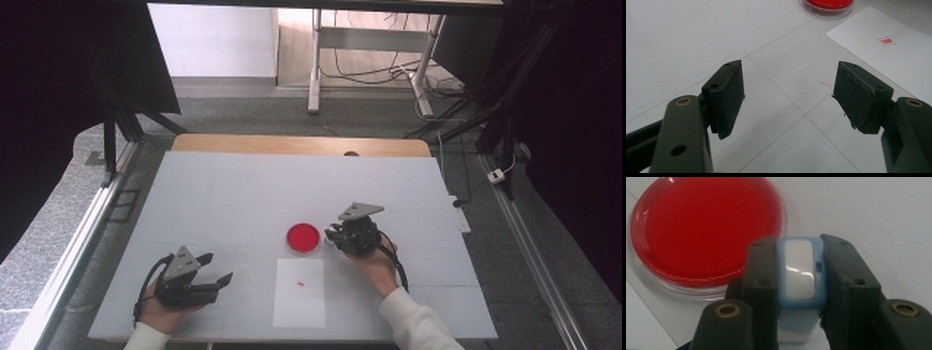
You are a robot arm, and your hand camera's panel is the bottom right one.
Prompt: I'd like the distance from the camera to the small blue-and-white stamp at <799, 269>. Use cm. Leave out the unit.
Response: 9.1

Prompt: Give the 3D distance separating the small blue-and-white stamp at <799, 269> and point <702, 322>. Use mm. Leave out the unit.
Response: 35

